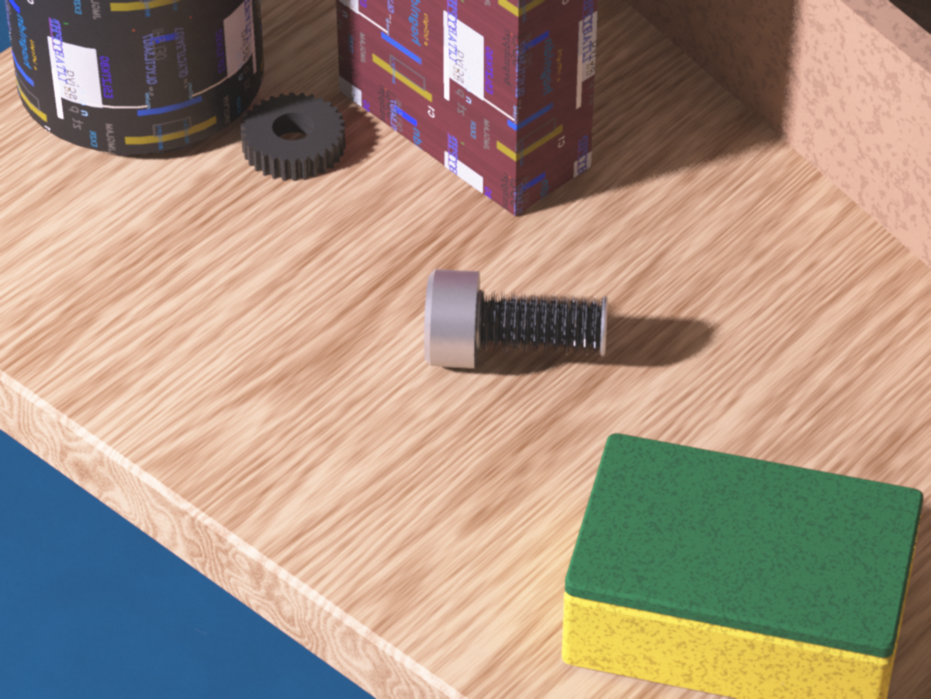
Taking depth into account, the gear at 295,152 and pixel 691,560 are 0.24 metres apart.
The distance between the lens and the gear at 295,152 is 1.01 metres.
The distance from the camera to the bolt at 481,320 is 0.94 metres.
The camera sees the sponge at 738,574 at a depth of 0.84 metres.
